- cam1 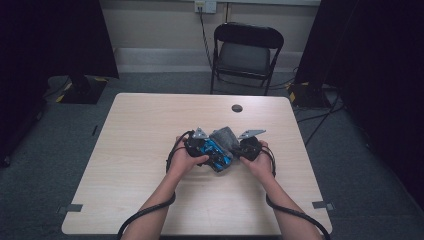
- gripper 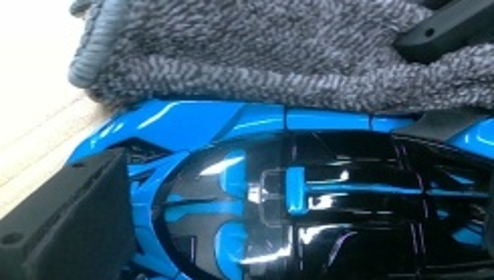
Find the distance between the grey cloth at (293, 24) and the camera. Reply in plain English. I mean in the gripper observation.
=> Its depth is about 12.5 cm.
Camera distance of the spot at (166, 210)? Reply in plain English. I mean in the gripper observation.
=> Estimated at 10.5 cm.
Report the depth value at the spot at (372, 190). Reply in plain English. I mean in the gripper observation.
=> About 9.8 cm from the camera.
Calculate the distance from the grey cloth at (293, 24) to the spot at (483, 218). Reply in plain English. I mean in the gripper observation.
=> Around 7.1 cm.
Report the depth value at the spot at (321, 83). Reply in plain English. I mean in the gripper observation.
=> I'd say 12.5 cm.
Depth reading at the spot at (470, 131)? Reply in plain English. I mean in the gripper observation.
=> It's about 11.5 cm away.
